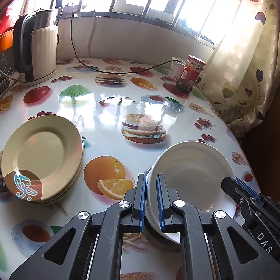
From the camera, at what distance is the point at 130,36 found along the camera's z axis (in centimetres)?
43.9

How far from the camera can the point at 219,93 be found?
19.79 inches

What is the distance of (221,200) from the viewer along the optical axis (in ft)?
0.426

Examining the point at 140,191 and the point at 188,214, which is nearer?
the point at 188,214

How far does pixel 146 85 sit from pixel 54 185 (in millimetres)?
375

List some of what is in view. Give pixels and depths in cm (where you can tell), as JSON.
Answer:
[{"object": "electric kettle", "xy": [36, 47]}, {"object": "white bowl", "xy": [192, 179], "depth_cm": 15.1}, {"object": "red-lidded jar", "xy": [190, 74], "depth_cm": 38.6}, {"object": "curtain", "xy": [254, 82], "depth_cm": 42.3}]

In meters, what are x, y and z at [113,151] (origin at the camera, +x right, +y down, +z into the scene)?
(-0.045, 0.019, 0.221)

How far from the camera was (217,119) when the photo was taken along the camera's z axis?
1.259 ft

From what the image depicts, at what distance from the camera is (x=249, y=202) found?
85mm

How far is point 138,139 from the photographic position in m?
0.251

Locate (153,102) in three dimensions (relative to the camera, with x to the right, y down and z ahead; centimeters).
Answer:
(3.4, -9.8, 34.1)

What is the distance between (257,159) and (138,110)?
0.956 metres

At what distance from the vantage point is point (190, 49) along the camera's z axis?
0.508 meters

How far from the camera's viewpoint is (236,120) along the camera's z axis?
1.678 feet

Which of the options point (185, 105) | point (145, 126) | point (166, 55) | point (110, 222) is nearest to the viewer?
point (110, 222)

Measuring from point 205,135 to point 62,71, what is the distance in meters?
0.498

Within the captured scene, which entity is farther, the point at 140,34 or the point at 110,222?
the point at 140,34

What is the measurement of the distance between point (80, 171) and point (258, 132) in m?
1.058
